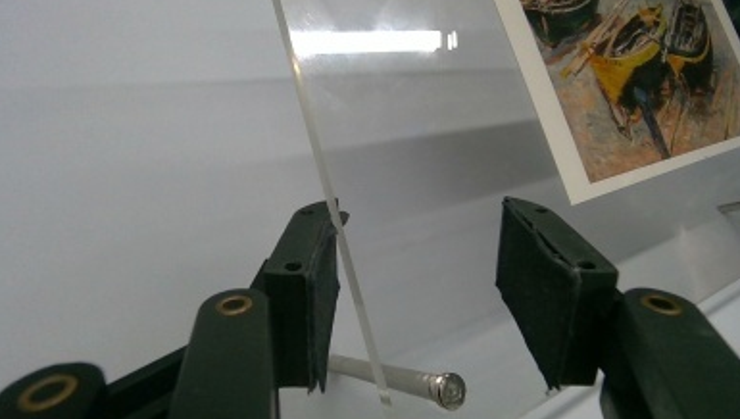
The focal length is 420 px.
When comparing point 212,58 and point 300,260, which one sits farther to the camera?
point 212,58

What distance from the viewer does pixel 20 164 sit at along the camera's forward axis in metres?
0.168

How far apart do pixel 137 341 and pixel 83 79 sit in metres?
0.142

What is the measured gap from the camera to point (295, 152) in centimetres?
21.4

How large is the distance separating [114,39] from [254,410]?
0.253 m

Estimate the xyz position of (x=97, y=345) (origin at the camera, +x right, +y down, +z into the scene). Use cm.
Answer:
(-8.9, 4.4, 13.5)

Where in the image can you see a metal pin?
(419, 385)

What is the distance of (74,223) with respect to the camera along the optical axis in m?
0.159

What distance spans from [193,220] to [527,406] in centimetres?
15.3

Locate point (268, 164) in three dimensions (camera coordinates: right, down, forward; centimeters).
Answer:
(-5.0, -2.2, 20.4)

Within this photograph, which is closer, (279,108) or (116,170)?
(116,170)

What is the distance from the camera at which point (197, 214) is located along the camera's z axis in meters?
0.176

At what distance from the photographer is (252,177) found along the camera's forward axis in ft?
0.644

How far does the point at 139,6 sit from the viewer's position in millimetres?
256

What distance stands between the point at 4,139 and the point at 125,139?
44mm

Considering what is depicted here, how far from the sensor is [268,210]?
0.187 meters

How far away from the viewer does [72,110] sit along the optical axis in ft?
0.631

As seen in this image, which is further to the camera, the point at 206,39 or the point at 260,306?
the point at 206,39
